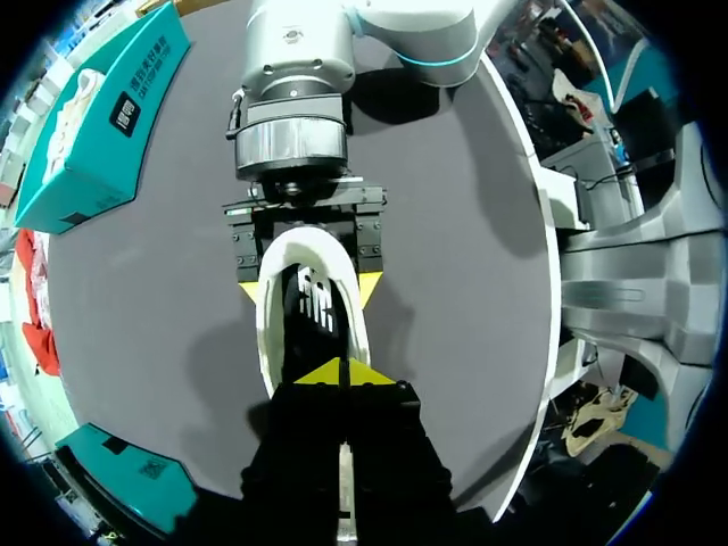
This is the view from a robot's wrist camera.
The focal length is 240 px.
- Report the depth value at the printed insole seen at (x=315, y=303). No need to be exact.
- 20 cm
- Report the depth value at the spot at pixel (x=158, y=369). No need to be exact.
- 22 cm
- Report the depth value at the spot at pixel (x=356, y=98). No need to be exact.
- 26 cm
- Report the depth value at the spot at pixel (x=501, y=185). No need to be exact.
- 29 cm
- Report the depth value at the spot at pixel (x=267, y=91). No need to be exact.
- 14 cm
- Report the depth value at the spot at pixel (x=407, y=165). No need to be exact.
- 27 cm
